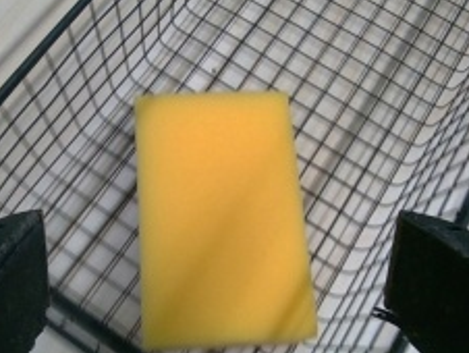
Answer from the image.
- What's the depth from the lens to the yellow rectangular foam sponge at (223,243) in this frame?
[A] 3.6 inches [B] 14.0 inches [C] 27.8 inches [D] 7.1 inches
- D
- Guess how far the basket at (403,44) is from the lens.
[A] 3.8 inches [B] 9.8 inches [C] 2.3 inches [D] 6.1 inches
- B
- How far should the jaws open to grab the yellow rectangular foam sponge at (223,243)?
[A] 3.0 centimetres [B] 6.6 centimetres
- B
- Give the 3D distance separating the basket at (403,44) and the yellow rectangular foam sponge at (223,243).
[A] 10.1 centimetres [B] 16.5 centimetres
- B
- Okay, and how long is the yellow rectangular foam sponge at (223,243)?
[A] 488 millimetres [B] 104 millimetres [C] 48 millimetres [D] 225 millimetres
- B
